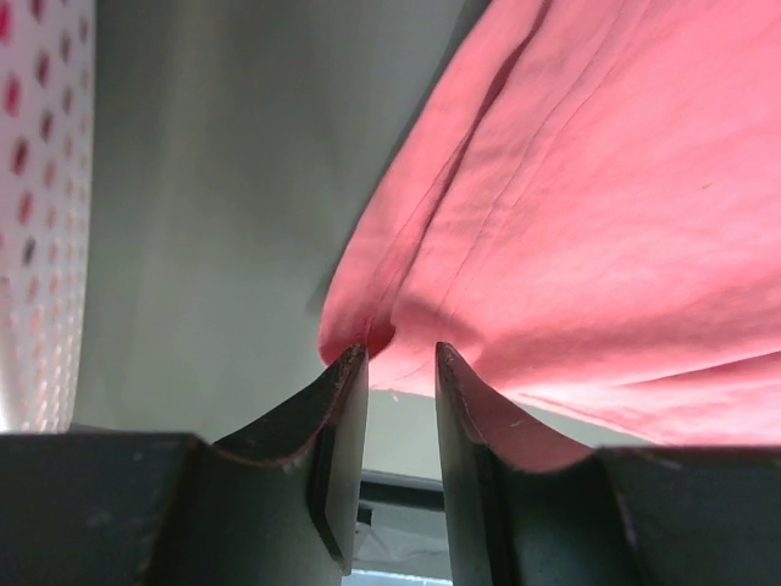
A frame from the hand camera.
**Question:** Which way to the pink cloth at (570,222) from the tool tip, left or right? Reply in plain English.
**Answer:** I'm going with right.

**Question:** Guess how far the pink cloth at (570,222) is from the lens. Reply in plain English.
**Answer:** 5.8 inches or so.

